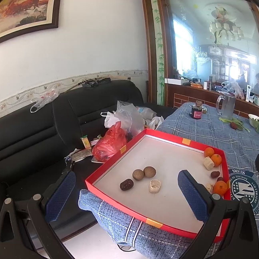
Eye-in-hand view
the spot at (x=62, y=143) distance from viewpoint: 84.4 centimeters
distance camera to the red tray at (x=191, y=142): 32.5 centimeters
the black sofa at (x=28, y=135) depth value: 69.0 centimeters
